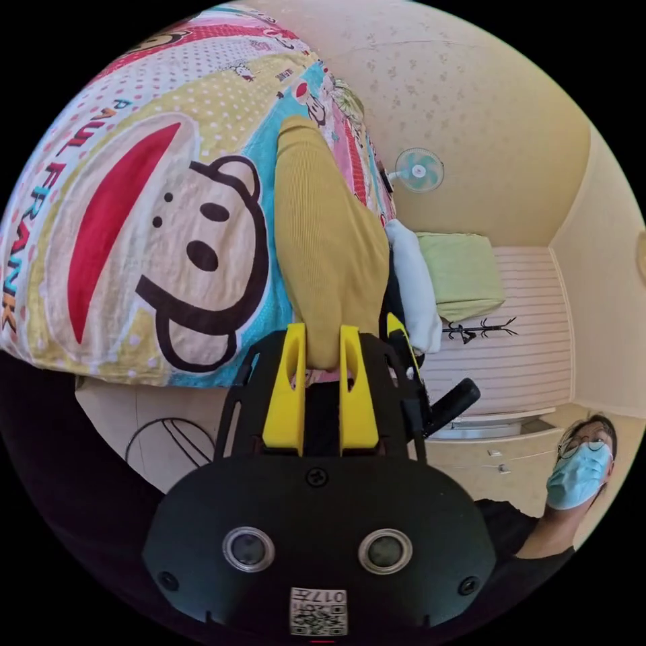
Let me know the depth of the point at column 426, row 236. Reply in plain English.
Depth: 2.13 m.
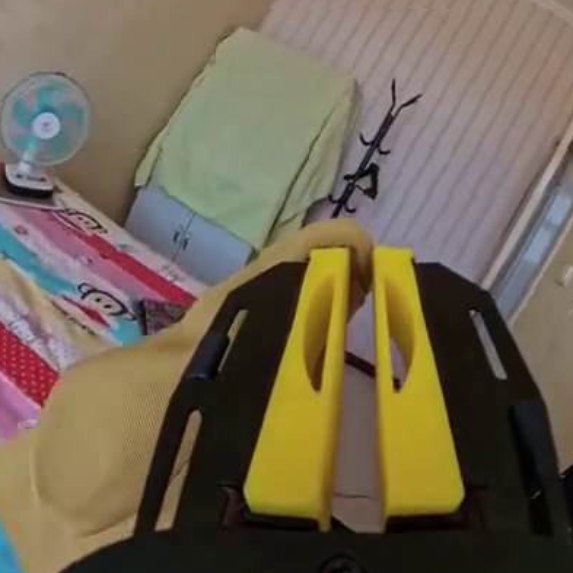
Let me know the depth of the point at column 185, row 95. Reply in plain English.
Depth: 2.59 m.
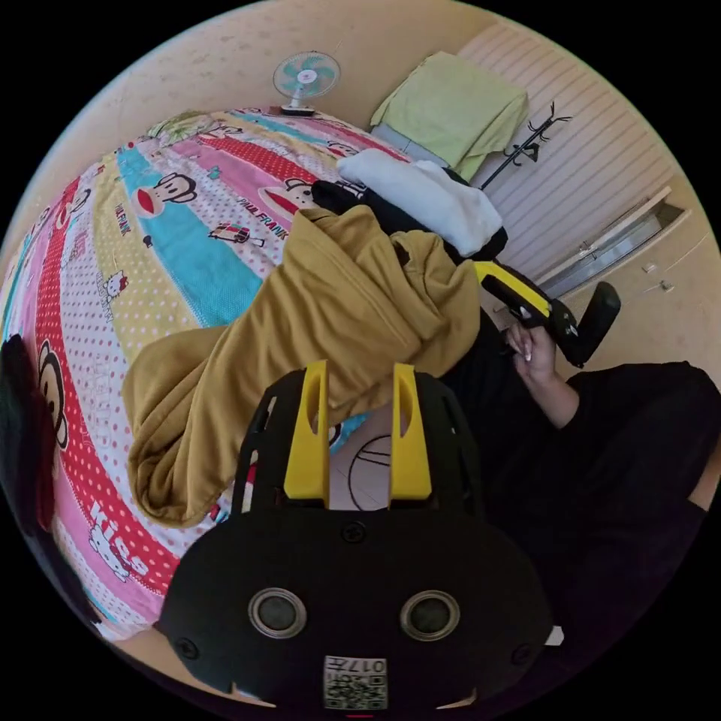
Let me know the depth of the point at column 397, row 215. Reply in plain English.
Depth: 0.41 m.
